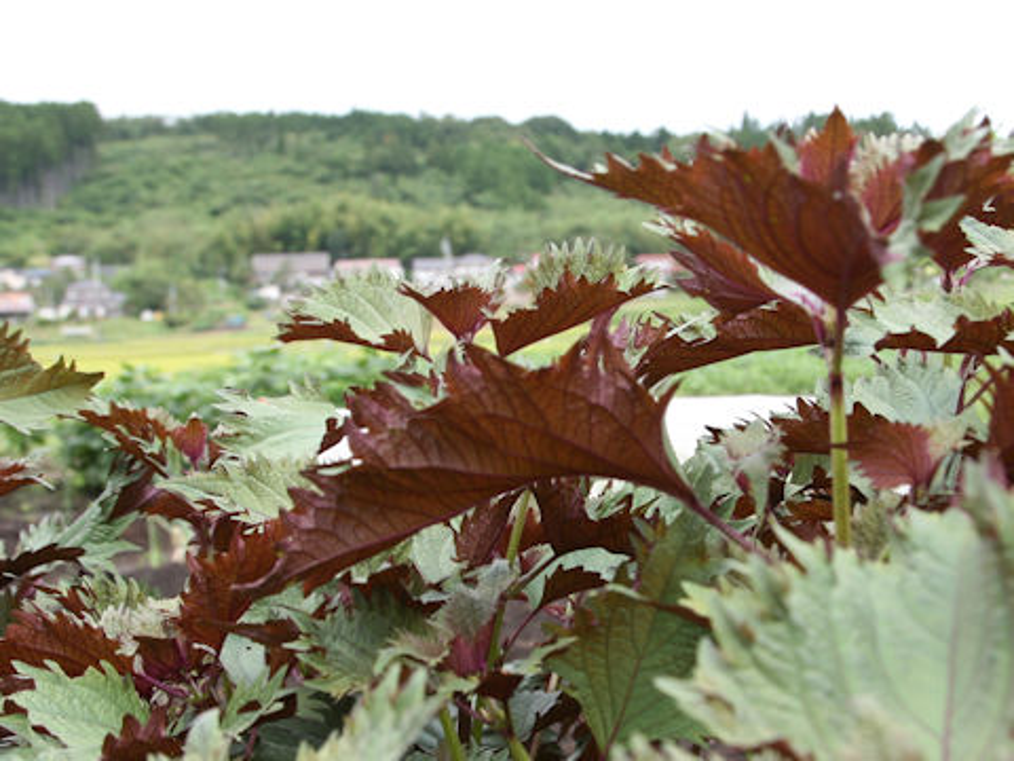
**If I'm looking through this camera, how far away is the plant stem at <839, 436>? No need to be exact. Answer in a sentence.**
That's 0.44 m.

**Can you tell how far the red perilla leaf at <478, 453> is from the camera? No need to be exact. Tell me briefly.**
Close to 0.44 m.

